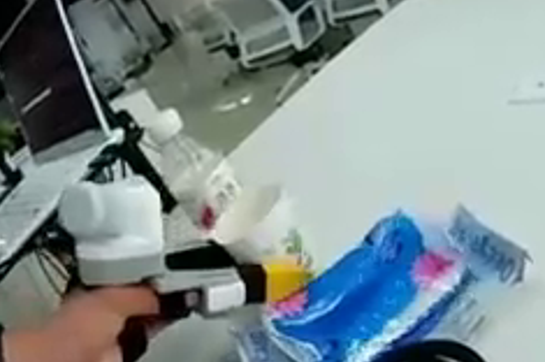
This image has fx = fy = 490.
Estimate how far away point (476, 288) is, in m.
0.310
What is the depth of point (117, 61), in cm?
532.2
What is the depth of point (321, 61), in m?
3.240
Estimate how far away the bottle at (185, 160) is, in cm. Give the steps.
True size ≈ 9.9 cm
Endpoints: (153, 121), (224, 207)
Size in the image = √((224 - 153)² + (207 - 121)²) = 112 px
Depth = focal length × true size / size in the image = 490 × 9.9 / 112 = 43.3 cm
